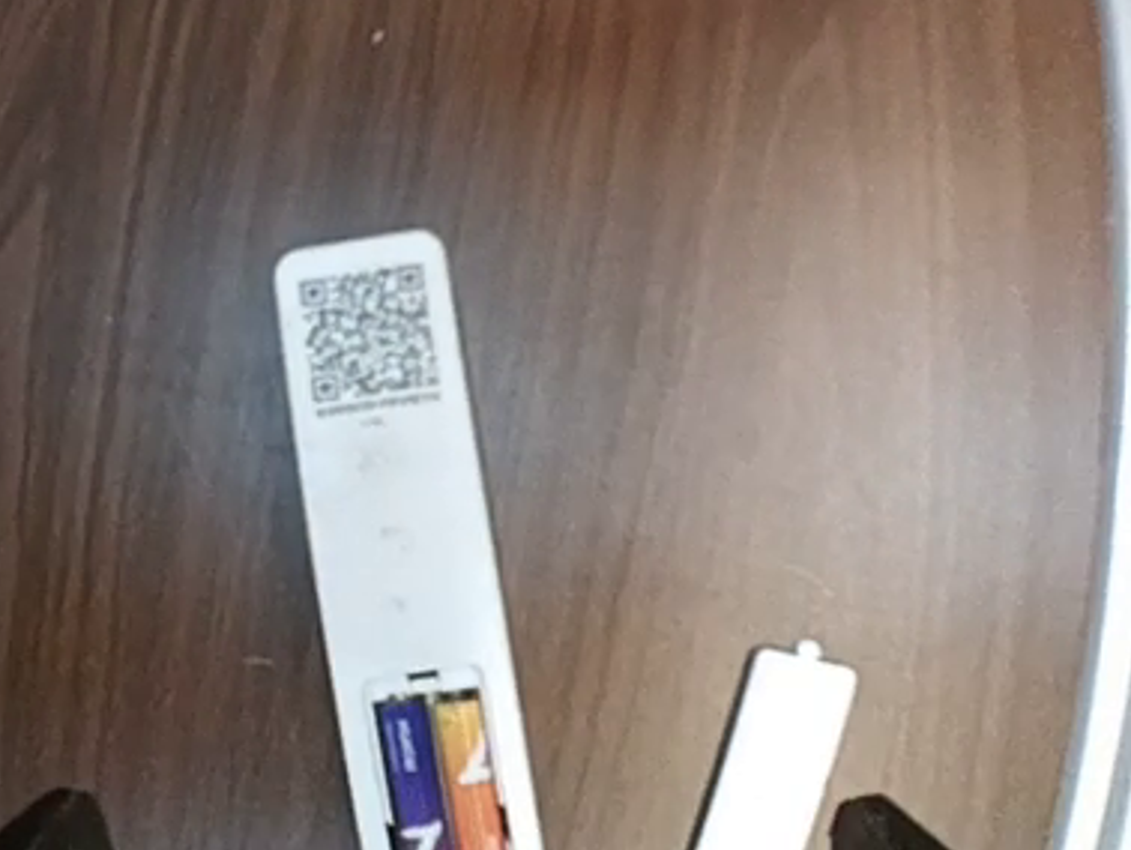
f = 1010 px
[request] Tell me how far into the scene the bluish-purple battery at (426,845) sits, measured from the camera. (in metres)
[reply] About 0.182 metres
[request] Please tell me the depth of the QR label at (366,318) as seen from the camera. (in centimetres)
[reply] About 20.1 centimetres
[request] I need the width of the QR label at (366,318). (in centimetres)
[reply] About 2.5 centimetres
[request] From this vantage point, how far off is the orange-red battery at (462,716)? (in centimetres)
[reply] About 18.7 centimetres
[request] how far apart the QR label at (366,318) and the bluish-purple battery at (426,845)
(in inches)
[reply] About 4.2 inches
